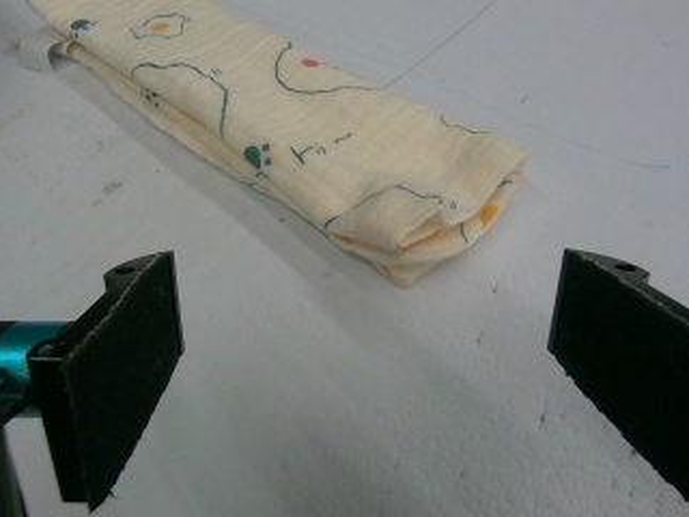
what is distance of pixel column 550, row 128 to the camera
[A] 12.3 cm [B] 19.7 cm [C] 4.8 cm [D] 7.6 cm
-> B
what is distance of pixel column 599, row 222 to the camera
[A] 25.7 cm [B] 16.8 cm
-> B
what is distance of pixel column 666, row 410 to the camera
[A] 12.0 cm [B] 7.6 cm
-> B
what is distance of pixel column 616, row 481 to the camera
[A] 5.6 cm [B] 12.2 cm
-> B
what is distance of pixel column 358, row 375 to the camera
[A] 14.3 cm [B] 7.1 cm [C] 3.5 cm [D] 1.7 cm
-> A
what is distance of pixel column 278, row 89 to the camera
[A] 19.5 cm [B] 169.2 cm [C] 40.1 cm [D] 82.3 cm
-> A
